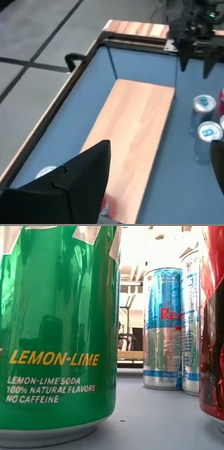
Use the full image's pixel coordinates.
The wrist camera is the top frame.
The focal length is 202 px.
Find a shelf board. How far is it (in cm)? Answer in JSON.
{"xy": [135, 134], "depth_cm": 54.8}
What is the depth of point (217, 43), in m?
0.407
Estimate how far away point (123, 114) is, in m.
0.589
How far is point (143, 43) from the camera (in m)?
0.820
